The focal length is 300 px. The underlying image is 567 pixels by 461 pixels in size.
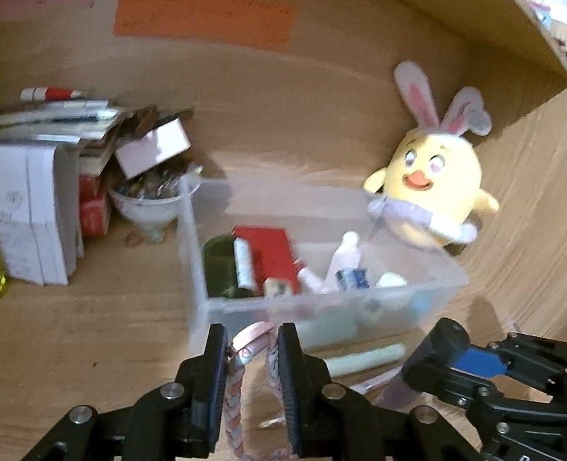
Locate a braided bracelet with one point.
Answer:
(235,412)

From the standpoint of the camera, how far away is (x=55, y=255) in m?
0.203

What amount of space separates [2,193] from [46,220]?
47 mm

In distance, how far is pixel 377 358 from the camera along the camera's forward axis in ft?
0.771

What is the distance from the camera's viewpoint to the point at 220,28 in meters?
0.293

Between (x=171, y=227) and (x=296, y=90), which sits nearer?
(x=171, y=227)

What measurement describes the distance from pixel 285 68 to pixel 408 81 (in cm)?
18.7

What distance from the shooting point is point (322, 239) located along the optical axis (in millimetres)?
379

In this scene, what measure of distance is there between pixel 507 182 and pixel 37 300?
0.604 m

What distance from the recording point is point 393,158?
0.458m

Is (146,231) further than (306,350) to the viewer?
Yes

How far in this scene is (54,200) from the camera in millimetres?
178

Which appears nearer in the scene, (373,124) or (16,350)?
(16,350)

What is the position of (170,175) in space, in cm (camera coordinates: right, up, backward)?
(-12.0, 6.1, -30.8)

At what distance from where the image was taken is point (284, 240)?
31.6cm

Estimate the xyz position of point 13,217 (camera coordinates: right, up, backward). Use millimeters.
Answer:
(-216, 16, -173)

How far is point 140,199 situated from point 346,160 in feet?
1.035

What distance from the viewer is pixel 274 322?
0.626ft
